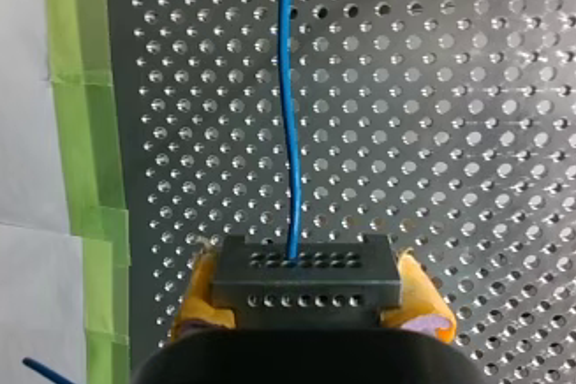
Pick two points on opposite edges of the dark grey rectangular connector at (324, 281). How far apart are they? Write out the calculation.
Physical span ≈ 4.0 cm
Endpoints: (212, 281), (398, 281)
Span in pixels = 398 − 212 = 186 px
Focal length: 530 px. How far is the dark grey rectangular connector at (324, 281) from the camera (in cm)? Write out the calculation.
Distance = focal length × physical span ÷ span in pixels = 530 × 4.0 ÷ 186 = 11.4 cm
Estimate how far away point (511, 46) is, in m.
0.33
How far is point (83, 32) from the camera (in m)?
0.39
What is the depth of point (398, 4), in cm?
33.4
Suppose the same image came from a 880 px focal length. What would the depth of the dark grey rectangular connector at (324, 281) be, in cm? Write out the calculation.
Distance = focal length × physical span ÷ span in pixels = 880 × 4.0 ÷ 186 = 18.9 cm
